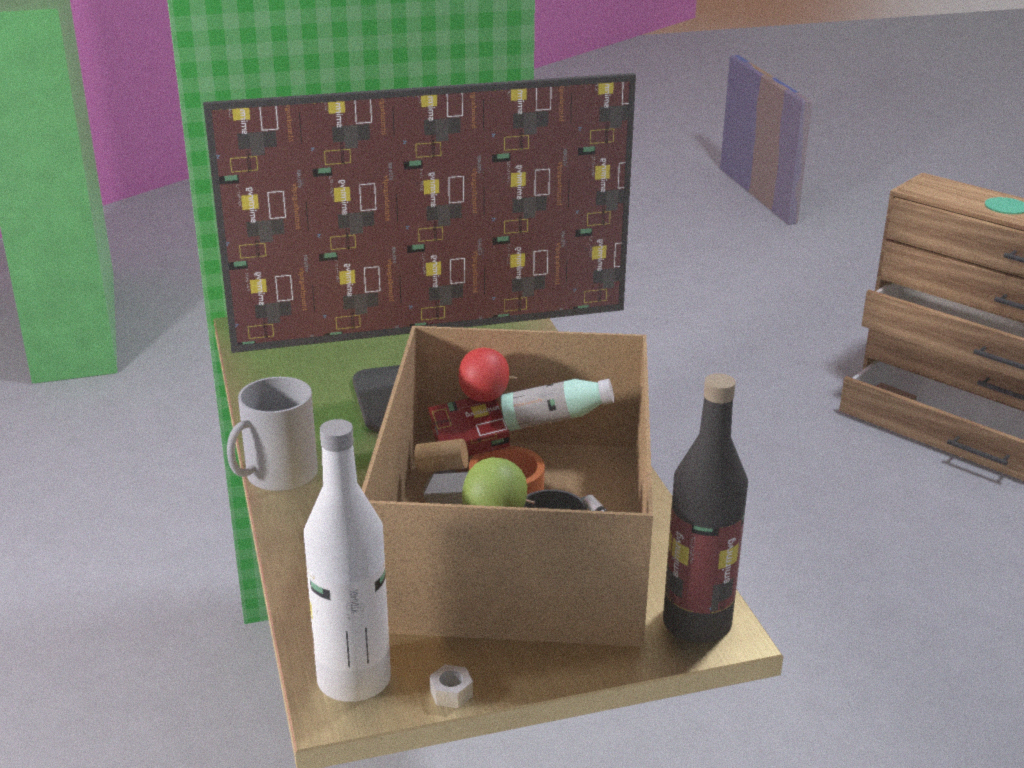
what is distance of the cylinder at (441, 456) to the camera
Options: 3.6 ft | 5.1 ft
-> 5.1 ft
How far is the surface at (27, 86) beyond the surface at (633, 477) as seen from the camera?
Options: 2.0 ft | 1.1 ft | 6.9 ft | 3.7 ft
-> 3.7 ft
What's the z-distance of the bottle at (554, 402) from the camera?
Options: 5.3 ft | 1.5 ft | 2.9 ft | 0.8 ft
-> 5.3 ft
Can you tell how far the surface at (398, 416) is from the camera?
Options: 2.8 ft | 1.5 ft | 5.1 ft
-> 5.1 ft
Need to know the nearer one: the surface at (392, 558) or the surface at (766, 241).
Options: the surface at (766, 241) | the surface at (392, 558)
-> the surface at (392, 558)
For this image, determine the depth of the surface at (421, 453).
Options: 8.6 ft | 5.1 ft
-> 5.1 ft
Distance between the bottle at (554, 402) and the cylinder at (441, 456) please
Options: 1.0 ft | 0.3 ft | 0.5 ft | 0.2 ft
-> 0.5 ft
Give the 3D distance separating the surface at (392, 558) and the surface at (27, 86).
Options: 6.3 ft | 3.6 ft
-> 6.3 ft
